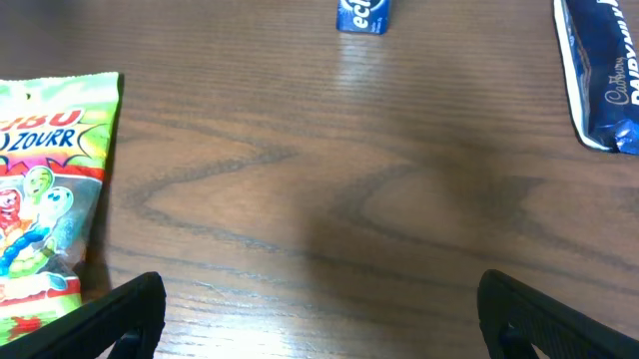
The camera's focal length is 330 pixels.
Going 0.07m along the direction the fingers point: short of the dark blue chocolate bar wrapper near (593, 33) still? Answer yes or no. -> Yes
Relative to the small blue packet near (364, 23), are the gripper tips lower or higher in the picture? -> Lower
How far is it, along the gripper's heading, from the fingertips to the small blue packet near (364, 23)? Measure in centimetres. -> Approximately 19.1cm
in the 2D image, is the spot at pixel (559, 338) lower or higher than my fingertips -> Lower
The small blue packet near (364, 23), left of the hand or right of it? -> Right
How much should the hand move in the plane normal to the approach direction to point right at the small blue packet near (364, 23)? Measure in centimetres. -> 3.4cm right / 7.6cm up
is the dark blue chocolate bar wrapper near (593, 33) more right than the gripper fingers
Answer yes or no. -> Yes
